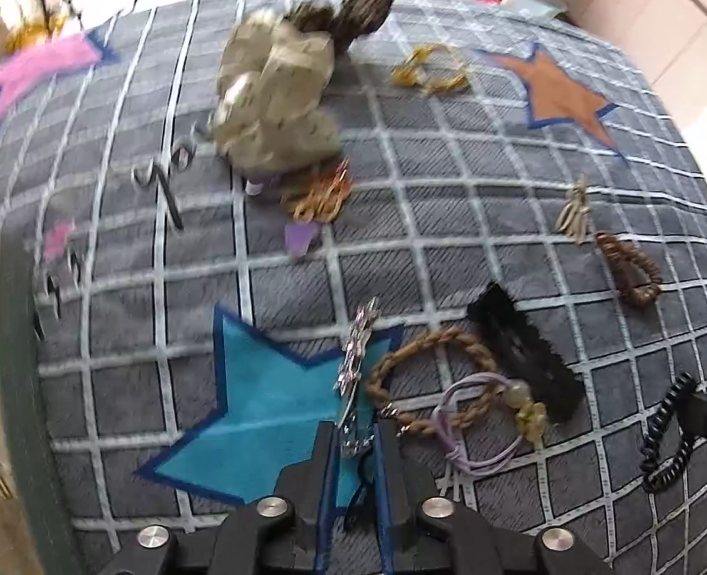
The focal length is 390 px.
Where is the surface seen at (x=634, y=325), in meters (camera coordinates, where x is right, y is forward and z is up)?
(0.180, 0.200, -0.019)

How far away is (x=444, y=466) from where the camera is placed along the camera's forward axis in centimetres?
15.9

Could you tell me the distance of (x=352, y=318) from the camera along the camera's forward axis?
0.179 m

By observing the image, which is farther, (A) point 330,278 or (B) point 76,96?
(B) point 76,96

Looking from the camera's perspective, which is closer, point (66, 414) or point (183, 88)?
point (66, 414)

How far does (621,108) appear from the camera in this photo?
11.50 inches

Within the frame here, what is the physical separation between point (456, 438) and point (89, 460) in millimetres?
177

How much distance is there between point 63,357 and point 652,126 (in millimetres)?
531

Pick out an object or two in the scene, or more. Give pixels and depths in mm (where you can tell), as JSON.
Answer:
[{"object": "silver sparkly hair clip", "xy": [357, 353], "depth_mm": 171}, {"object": "black hair clip", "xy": [526, 356], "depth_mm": 178}, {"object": "dotted cream scrunchie", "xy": [279, 99], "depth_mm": 171}, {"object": "grey checked cloth", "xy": [479, 256], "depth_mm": 200}, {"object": "braided tan bracelet", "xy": [417, 369]}]

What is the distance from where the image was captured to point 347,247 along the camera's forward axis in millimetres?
192

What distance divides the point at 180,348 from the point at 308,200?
0.098 m

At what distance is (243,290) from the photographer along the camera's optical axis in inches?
7.03

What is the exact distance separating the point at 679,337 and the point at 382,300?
0.733 feet

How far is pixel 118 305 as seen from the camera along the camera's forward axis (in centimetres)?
16.7

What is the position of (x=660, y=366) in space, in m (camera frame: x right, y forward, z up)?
(0.204, 0.193, -0.045)

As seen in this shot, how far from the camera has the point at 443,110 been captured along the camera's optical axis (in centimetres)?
23.9

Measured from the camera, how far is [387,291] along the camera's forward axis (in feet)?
0.611
